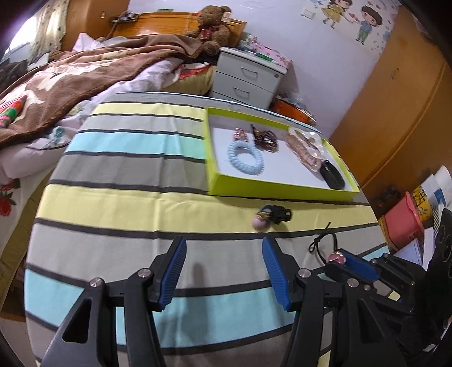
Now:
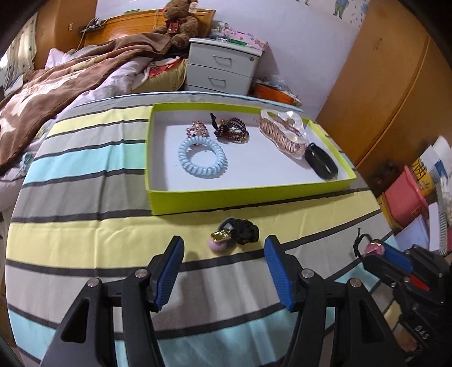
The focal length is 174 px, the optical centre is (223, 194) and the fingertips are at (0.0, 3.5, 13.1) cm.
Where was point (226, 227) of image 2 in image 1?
[265, 210]
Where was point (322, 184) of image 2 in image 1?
[332, 191]
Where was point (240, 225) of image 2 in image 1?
[277, 209]
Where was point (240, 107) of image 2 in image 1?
[273, 122]
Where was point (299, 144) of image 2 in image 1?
[316, 159]
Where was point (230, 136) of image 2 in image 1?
[264, 145]
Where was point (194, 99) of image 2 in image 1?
[233, 108]
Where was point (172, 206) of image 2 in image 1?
[227, 190]
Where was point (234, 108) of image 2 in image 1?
[268, 122]
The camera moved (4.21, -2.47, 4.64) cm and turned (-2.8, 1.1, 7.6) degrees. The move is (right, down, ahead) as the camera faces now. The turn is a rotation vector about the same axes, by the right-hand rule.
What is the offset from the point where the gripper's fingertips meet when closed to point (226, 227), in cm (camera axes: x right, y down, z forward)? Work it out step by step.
In image 1: (265, 210)
Lens distortion: small
Without the rotation = (265, 210) rotated by (2.8, -1.1, -7.6) degrees = (263, 196)
Shift in x = 263 − 226 = 37 px
Pixels from centre = 263 − 223 = 40 px
Depth = (focal length × move right − pixels from centre × move ahead) ÷ shift = (174 × 4.21 − 40 × 4.64) ÷ 37 = (732.54 − 185.6) ÷ 37 = 546.94 ÷ 37 = 14.8 cm
Right of the camera = (x − centre x) × depth ÷ focal length = (226 − 223) × 14.8 ÷ 174 = 0.3 cm
Down from the camera = (y − centre y) × depth ÷ focal length = (227 − 194) × 14.8 ÷ 174 = 2.8 cm
Offset = (right, down, depth) − fingertips = (0.3, 2.8, 14.8) − (0.0, 3.5, 13.1) = (0.3, -0.7, 1.7) cm
If I closed now, would that point be between the fingertips? no
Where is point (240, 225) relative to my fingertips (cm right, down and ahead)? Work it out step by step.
In image 1: (277, 209)
Lens distortion: too large to triangulate
Depth by eye ≈ 13.4 cm
Right of the camera = (x − centre x) × depth ÷ focal length = (240 − 223) × 13.4 ÷ 174 = 1.3 cm
Down from the camera = (y − centre y) × depth ÷ focal length = (225 − 194) × 13.4 ÷ 174 = 2.4 cm
Offset = (right, down, depth) − fingertips = (1.3, 2.4, 13.4) − (0.0, 3.5, 13.1) = (1.3, -1.1, 0.3) cm
If I closed now, would that point be between the fingertips? maybe
